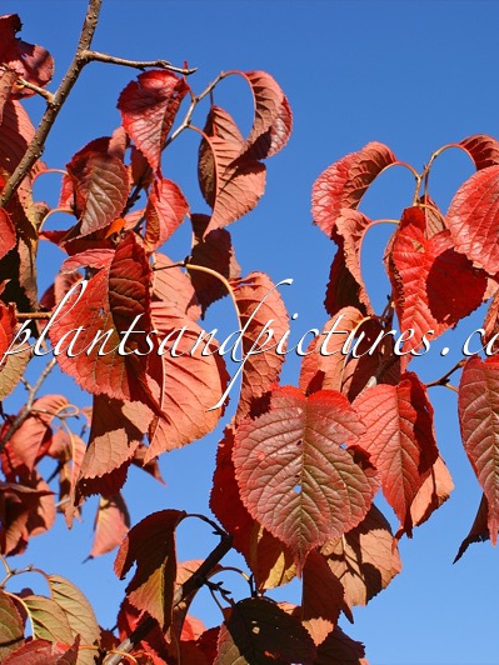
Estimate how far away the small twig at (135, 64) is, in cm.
90.0
